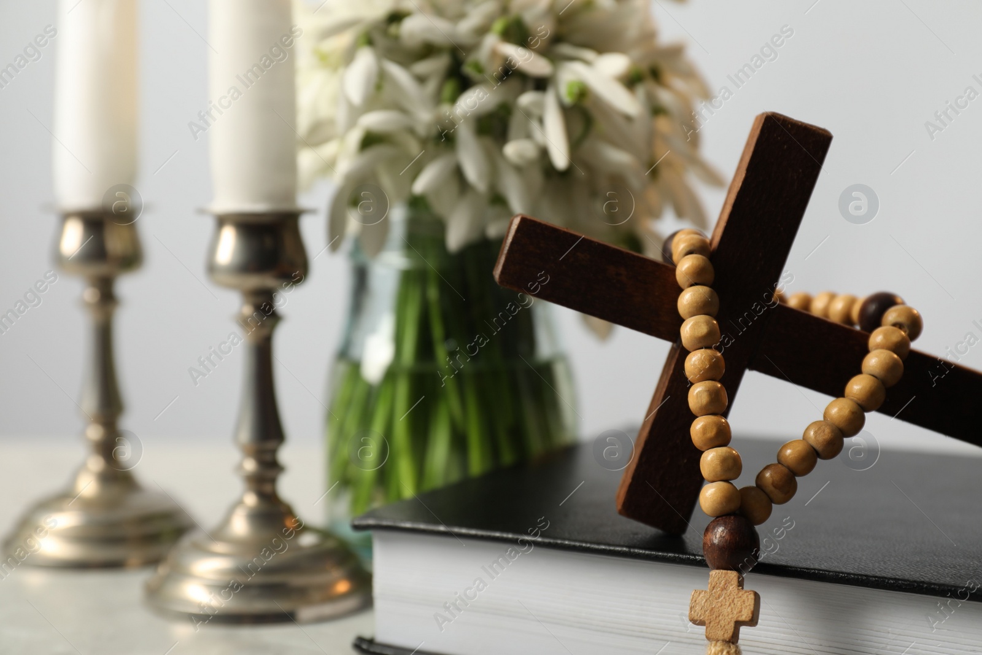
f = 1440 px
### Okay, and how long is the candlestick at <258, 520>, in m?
about 0.119 m

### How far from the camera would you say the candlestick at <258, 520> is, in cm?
about 42.7 cm

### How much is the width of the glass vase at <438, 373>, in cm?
about 8.1 cm

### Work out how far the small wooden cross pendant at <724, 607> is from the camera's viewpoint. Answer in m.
about 0.344 m

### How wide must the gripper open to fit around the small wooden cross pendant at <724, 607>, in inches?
about 0.7 in

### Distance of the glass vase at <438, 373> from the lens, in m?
about 0.474 m

